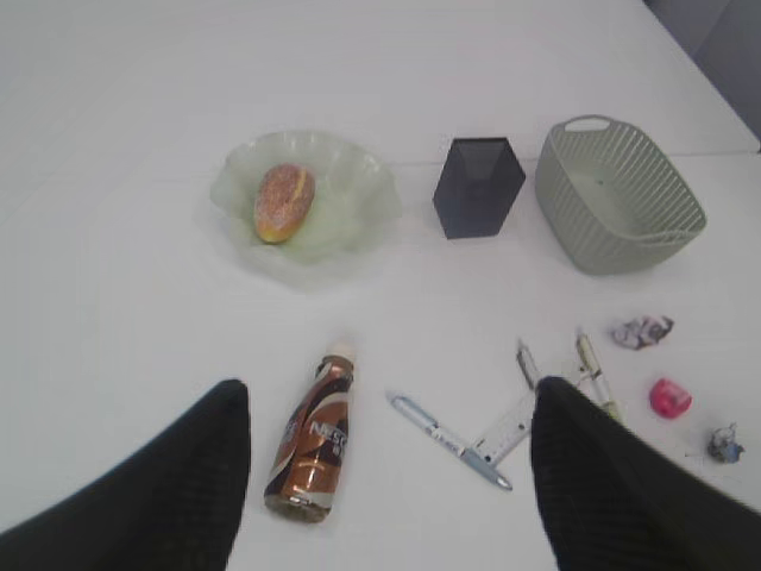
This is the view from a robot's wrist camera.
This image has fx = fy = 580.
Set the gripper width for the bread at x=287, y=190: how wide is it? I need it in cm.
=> 5.8 cm.
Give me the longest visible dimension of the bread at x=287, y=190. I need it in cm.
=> 9.8 cm.
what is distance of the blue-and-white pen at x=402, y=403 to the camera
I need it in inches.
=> 23.2 in.
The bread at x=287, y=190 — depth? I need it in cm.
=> 66.7 cm.
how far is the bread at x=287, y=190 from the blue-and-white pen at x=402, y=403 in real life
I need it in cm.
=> 27.0 cm.
